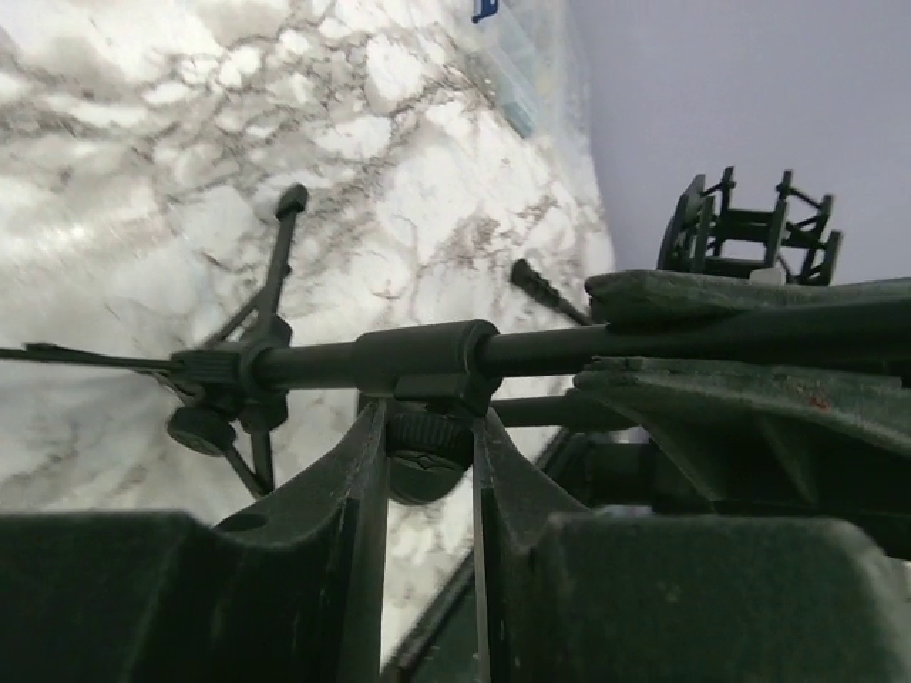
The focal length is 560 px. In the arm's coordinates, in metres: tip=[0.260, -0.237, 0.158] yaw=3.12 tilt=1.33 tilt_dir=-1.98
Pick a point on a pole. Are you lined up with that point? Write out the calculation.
Pole: at (429, 355)
Going straight down, the gripper lands at: (435, 418)
Offset right in the image ≈ -0.014 m
Offset up in the image ≈ 0.013 m
Image right, in the arm's axes = (cos(yaw), sin(yaw)) = (cos(3.12), sin(3.12)) = (-1.000, 0.022)
Image up, in the arm's axes = (-sin(yaw), cos(yaw)) = (-0.022, -1.000)
Move = offset right × image right + offset up × image up = -0.014 × (-1.000, 0.022) + 0.013 × (-0.022, -1.000) = (0.014, -0.013) m
Goal = tip + move = (0.260, -0.237) + (0.014, -0.013) = (0.274, -0.250) m
Distance to move = √(0.014² + (-0.013)²) = 0.019 m
Lined up (within 0.02 m)? 0.019 < 0.02, so yes
